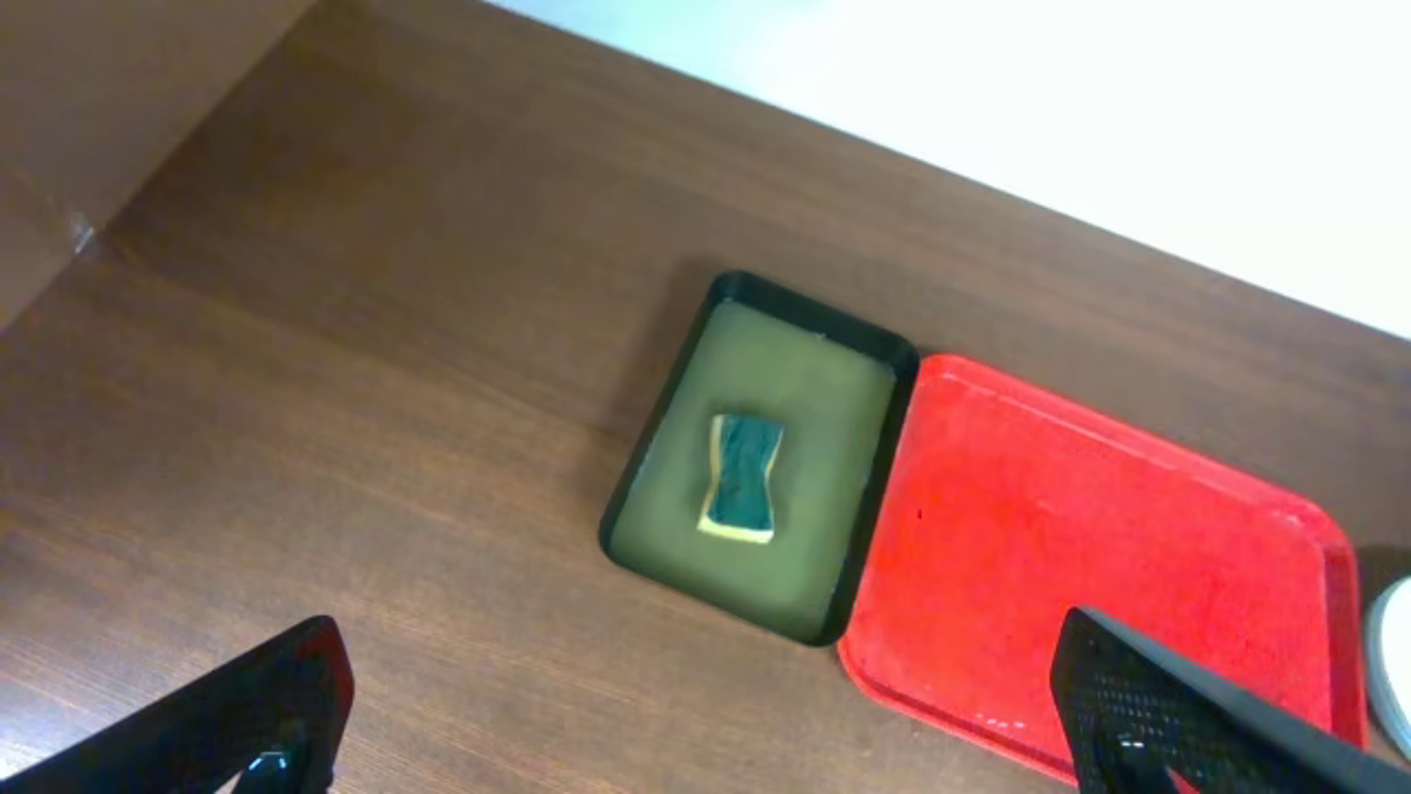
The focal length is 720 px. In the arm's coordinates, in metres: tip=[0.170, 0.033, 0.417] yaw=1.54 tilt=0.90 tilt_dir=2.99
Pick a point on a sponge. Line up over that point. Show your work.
Sponge: at (737, 514)
Where the gripper would land: (608, 713)
Error right in the picture ≈ 0.085 m
Error up in the picture ≈ 0.135 m
Picture right, in the arm's axes = (cos(yaw), sin(yaw)) = (cos(1.54), sin(1.54)) = (0.031, 1.000)
Picture up, in the arm's axes = (-sin(yaw), cos(yaw)) = (-1.000, 0.031)
Move = error right × picture right + error up × picture up = 0.085 × (0.031, 1.000) + 0.135 × (-1.000, 0.031) = (-0.132, 0.089) m
Target = tip + move = (0.170, 0.033) + (-0.132, 0.089) = (0.038, 0.122) m
Distance to move = √((-0.132)² + 0.089²) = 0.159 m
Already lined up (within 0.02 m)? 0.159 ≥ 0.02, so no
